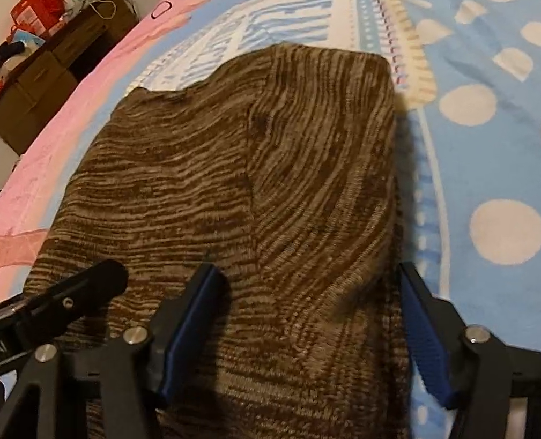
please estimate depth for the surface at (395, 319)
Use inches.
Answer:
I'd estimate 3.8 inches.
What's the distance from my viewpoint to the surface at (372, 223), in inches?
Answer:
Looks like 4.1 inches.
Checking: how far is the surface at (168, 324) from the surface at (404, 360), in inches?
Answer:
It's about 2.8 inches.
